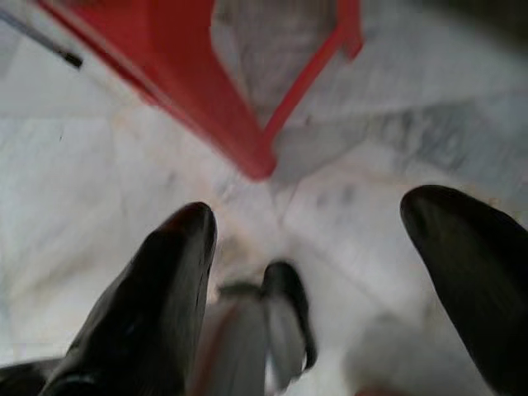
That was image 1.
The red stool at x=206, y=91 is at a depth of 313 millimetres.
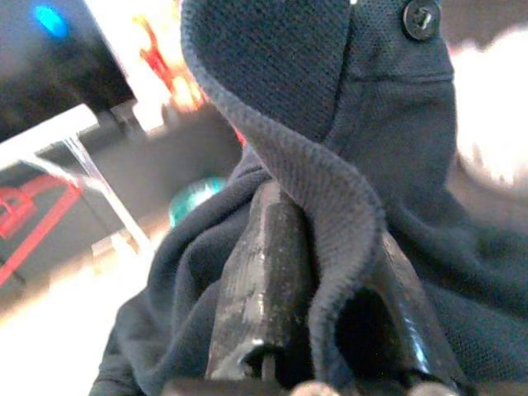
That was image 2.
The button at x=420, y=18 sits 78 millimetres from the camera.
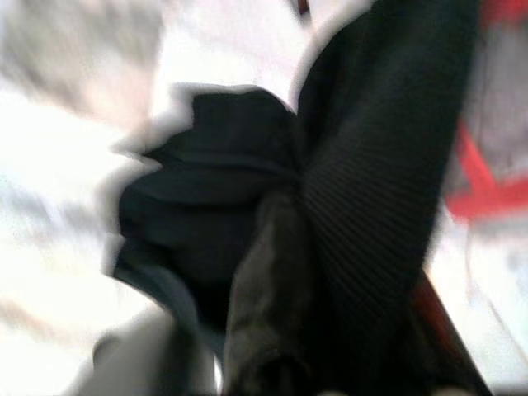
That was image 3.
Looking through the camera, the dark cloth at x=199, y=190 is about 117 millimetres away.
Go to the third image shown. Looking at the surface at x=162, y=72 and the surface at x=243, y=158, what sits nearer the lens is the surface at x=243, y=158.
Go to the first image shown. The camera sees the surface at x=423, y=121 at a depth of 616 millimetres.
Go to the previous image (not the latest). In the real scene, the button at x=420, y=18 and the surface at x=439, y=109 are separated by 23 millimetres, point to point.
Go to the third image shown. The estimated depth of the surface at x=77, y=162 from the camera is 643 millimetres.
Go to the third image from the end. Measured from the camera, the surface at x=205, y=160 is 683 millimetres away.
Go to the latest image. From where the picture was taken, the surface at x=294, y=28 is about 651 millimetres away.
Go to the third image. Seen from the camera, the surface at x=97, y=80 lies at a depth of 647 millimetres.
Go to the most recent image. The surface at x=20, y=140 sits 646 millimetres from the camera.
